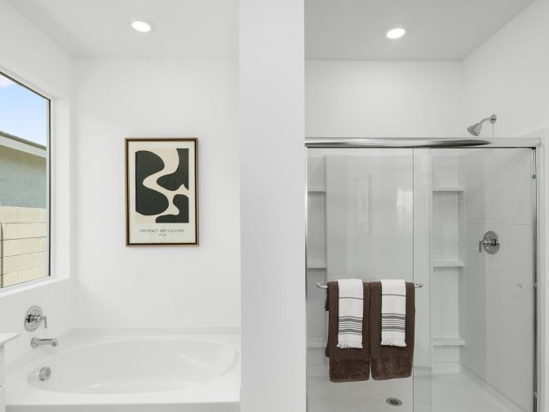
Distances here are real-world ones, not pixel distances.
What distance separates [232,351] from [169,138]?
1600 millimetres

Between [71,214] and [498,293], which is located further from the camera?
[71,214]

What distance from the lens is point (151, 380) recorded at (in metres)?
2.40

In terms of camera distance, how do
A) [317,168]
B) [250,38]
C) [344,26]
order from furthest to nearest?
[344,26]
[317,168]
[250,38]

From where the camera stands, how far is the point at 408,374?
1.93 metres

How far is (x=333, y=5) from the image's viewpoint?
2.09 m

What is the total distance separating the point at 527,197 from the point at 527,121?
0.48m

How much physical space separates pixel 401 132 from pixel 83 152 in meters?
2.49

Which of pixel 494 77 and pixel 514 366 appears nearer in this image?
pixel 514 366

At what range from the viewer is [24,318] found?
82.3 inches

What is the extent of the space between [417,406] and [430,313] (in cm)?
53

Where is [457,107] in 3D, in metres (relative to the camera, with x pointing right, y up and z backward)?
(1.48, 0.80, -2.85)

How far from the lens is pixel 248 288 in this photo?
162cm

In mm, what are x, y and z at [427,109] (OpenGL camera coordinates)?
(1241, 780, -2852)

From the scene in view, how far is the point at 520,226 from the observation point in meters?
2.02

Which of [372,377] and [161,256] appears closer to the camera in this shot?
[372,377]

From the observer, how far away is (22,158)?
2.26 m

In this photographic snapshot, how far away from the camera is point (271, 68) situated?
1630mm

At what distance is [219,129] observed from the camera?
2655mm

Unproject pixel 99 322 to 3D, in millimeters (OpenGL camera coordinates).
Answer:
(-1319, -879, -2599)

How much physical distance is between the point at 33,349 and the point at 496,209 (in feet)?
9.70

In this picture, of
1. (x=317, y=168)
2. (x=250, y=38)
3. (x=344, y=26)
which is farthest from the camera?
(x=344, y=26)

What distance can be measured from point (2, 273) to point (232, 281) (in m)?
1.42
